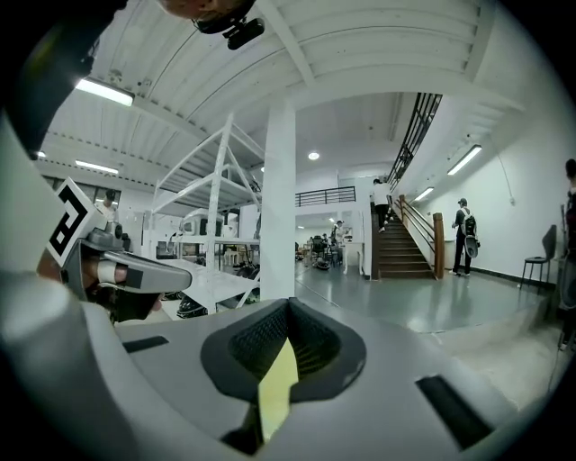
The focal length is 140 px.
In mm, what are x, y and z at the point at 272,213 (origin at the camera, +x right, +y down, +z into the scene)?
(-134, -142, 1101)

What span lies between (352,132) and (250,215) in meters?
5.869

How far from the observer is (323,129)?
15.236 feet

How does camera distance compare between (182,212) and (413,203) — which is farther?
(413,203)

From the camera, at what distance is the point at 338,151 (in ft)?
19.105

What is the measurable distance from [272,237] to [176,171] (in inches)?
57.63

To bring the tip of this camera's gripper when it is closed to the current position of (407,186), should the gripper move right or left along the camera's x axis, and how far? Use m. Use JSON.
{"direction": "right", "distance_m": 3.443}

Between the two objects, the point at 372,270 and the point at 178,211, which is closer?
the point at 178,211

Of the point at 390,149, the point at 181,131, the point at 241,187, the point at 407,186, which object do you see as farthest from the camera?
the point at 390,149

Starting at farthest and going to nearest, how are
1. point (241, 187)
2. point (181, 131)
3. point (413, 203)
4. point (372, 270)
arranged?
point (413, 203), point (372, 270), point (181, 131), point (241, 187)

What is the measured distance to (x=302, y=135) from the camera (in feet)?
16.240

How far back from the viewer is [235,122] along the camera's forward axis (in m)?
1.750

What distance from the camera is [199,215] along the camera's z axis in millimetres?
986

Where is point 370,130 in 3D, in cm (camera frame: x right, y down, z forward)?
(342.3, -424.4, 442.7)

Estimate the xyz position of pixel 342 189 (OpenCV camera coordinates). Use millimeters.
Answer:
(2649, -2056, 6300)

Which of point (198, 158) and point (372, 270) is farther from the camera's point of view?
point (372, 270)

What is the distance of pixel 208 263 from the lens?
2.435 ft

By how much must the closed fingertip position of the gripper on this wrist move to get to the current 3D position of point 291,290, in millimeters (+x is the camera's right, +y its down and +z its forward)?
(29, 477, 1056)

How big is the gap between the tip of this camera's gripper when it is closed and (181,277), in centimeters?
12.3

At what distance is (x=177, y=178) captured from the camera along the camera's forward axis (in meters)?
1.466

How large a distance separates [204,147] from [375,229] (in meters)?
2.879

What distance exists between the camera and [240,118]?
1668 millimetres

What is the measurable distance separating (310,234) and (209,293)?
248.79 inches

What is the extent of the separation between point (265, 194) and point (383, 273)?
2650 mm

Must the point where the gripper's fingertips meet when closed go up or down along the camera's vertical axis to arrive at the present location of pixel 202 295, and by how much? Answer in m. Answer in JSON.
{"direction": "down", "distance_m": 0.413}

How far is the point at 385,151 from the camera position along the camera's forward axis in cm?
497.6

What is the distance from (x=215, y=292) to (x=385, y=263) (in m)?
3.054
